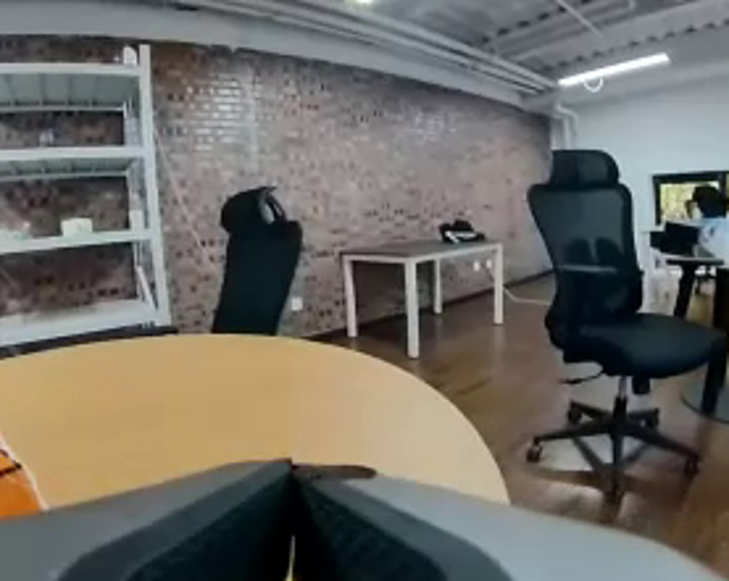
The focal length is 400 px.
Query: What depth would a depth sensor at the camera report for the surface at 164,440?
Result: About 0.45 metres.
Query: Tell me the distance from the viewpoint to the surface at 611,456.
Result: About 1.49 metres.
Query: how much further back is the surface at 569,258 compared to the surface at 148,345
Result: About 0.71 metres.
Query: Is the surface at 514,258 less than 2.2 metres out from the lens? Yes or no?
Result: No.
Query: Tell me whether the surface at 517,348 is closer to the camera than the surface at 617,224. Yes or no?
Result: No.
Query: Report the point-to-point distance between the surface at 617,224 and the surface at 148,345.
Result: About 1.76 metres.
